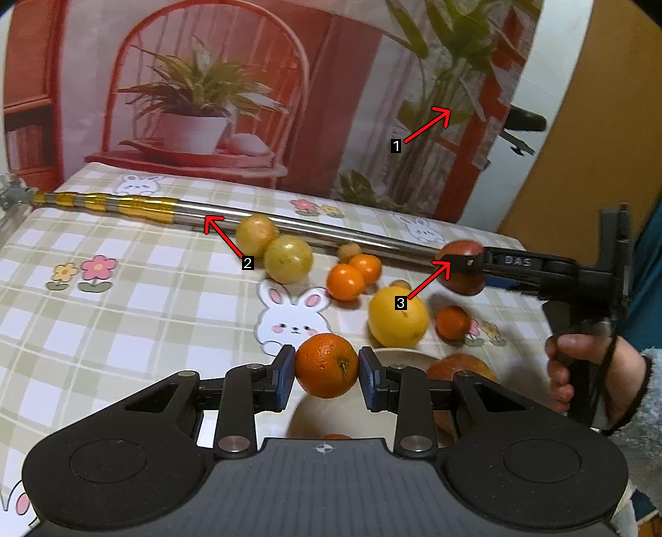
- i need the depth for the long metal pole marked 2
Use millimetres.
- 322 millimetres
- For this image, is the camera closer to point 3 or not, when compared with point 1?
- Yes
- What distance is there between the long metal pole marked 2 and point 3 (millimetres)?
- 256 millimetres
